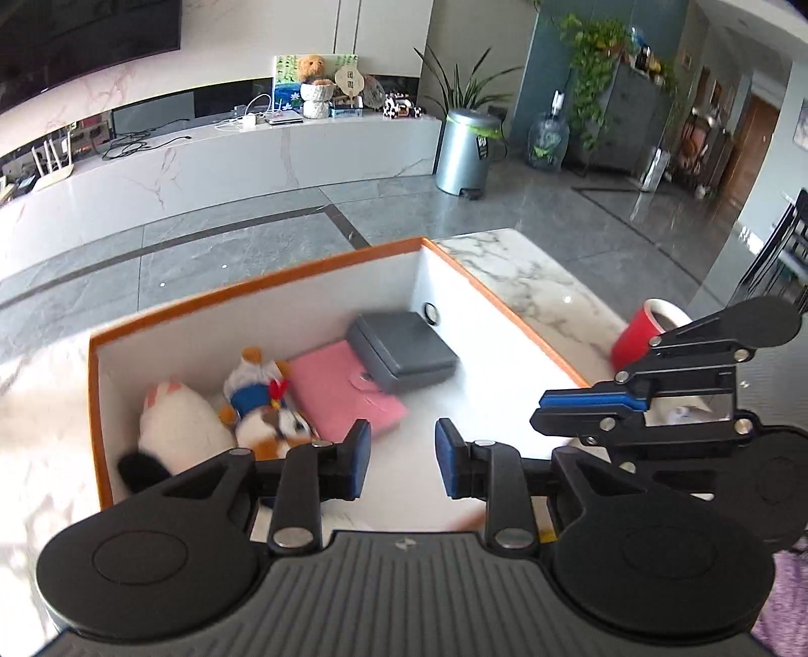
The box at pixel x=253, y=291 lies, in relation to the grey case at pixel x=404, y=349, on the left side of it in the image.
The grey case at pixel x=404, y=349, when compared with the red cup in the photo, sits on the left.
Judged by distance to the camera, the pink wallet versus the white plush toy at pixel x=177, y=430 is farther.
Which way the white plush toy at pixel x=177, y=430 moves to reach the grey case at pixel x=404, y=349, left or right in the image: right.
The vertical direction in the picture that takes the box at pixel x=253, y=291 to the pink wallet is down.
In this picture, the white plush toy at pixel x=177, y=430 is positioned, with respect to the pink wallet, to the left.
